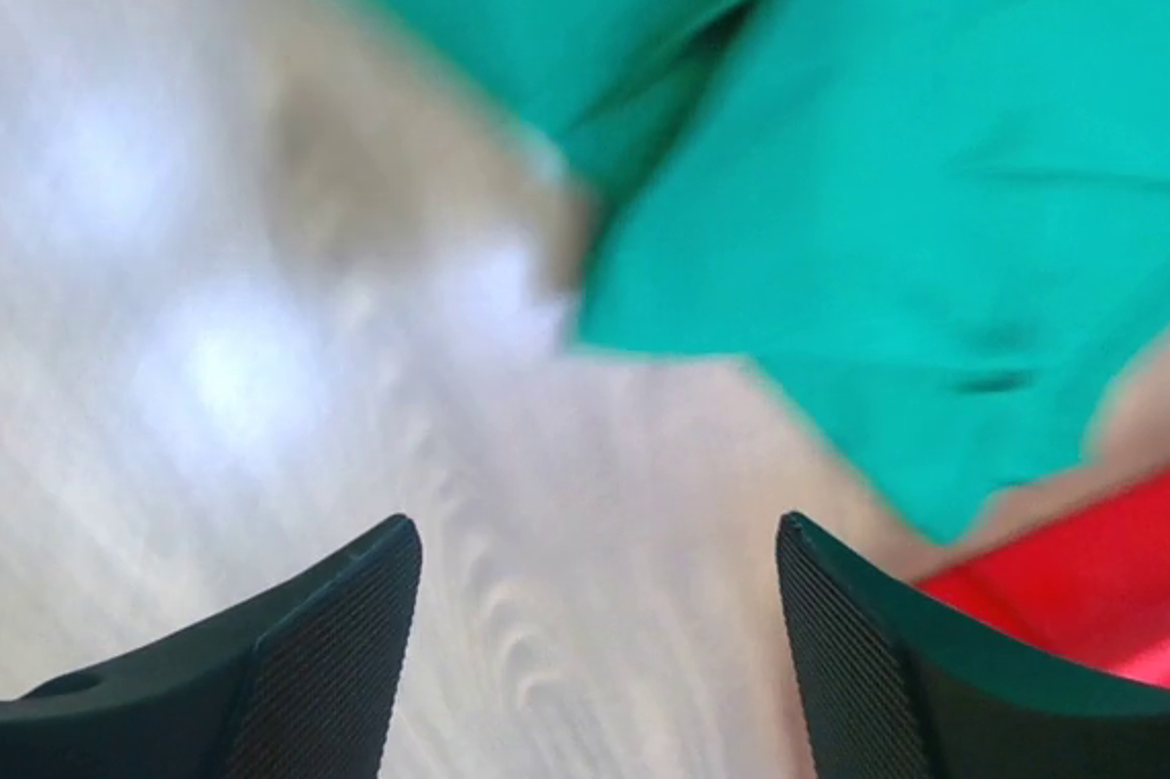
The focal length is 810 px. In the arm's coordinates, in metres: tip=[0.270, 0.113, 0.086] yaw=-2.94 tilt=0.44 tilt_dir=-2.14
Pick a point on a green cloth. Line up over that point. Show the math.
Green cloth: at (908, 165)
Where the gripper would land: (505, 342)
Offset right in the picture ~ 0.113 m
Offset up in the picture ~ 0.038 m
Picture right, in the arm's axes = (cos(yaw), sin(yaw)) = (cos(-2.94), sin(-2.94)) = (-0.980, -0.200)
Picture up, in the arm's axes = (-sin(yaw), cos(yaw)) = (0.200, -0.980)
Move = offset right * picture right + offset up * picture up = 0.113 * (-0.980, -0.200) + 0.038 * (0.200, -0.980) = (-0.103, -0.060) m
Target = tip + move = (0.270, 0.113) + (-0.103, -0.060) = (0.167, 0.053) m
Distance to move = sqrt((-0.103)**2 + (-0.060)**2) = 0.119 m
Lined up to begin with (within 0.02 m)? 0.119 >= 0.02, so no
